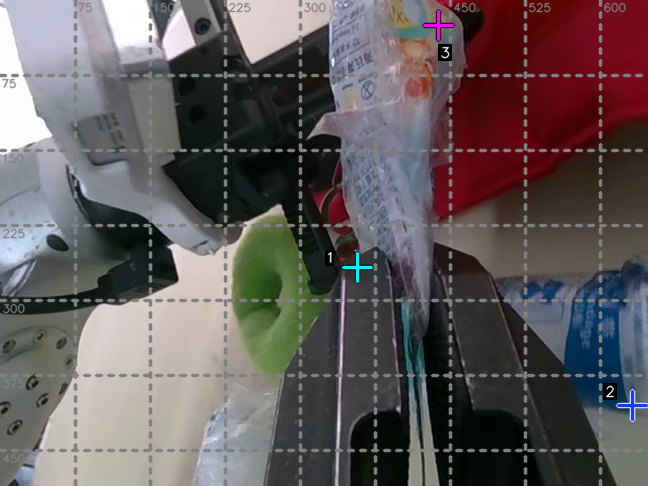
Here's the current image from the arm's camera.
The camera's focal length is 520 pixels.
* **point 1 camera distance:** 8.1 cm.
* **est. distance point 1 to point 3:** 5.7 cm.
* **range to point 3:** 10.4 cm.
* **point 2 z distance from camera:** 10.6 cm.
